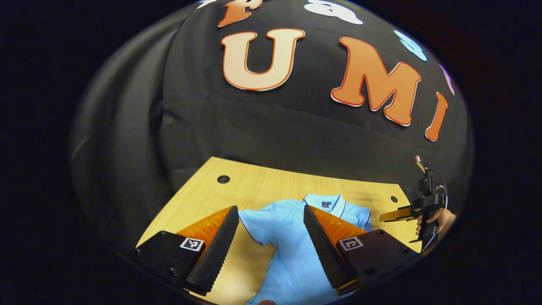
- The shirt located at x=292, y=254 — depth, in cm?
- The depth is 27.2 cm.
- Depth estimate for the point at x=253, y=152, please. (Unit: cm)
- 59.0 cm.
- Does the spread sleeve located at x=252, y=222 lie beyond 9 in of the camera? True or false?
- true
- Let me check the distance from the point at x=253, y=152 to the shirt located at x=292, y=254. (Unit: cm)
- Looks like 47.4 cm.
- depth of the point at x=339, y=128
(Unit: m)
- The depth is 0.431 m.
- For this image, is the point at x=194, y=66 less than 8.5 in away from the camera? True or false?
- false
